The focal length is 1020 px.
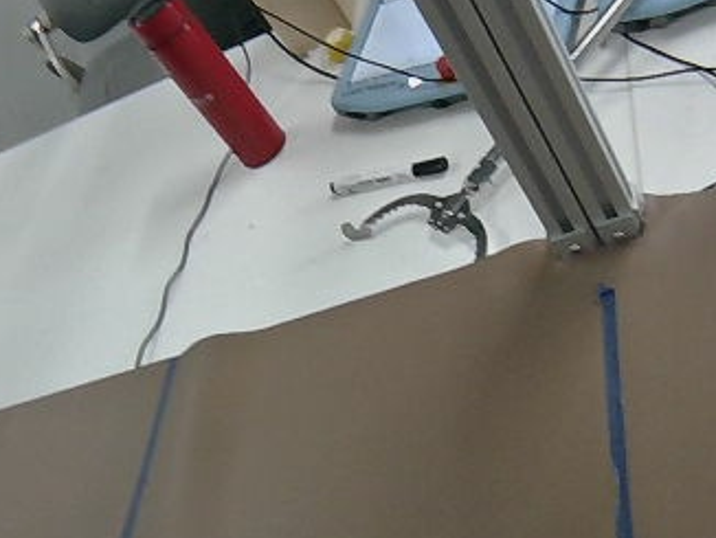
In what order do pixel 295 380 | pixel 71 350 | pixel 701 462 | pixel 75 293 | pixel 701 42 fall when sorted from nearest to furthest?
pixel 701 462
pixel 295 380
pixel 701 42
pixel 71 350
pixel 75 293

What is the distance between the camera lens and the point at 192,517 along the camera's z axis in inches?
29.01

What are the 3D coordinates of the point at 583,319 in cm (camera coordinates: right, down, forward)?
(15.0, 3.4, 67.0)

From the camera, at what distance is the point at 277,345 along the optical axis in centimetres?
81.0

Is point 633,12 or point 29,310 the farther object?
point 29,310

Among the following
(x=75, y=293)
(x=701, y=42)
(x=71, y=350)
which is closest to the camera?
(x=701, y=42)

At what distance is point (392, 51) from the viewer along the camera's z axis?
114.2 centimetres

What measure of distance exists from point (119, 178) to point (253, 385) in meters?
0.619

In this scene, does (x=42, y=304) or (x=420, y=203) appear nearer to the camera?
(x=420, y=203)

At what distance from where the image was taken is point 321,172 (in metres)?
1.115

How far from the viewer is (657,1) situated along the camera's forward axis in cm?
97.4

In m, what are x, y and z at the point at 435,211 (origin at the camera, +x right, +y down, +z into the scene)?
(0.074, -0.054, 0.962)

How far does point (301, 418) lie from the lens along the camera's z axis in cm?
74.4

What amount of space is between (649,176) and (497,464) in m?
0.349

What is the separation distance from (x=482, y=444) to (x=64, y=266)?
0.760 m

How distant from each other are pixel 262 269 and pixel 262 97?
0.312m

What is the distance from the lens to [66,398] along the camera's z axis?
0.906 m

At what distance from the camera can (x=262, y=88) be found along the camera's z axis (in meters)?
1.298

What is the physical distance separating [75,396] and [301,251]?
270mm

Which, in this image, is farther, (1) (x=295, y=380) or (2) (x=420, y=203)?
(2) (x=420, y=203)

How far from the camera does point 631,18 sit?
98.9cm

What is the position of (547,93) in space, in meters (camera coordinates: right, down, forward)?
(0.117, -0.108, 0.627)

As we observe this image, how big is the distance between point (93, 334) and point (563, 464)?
67.6 centimetres
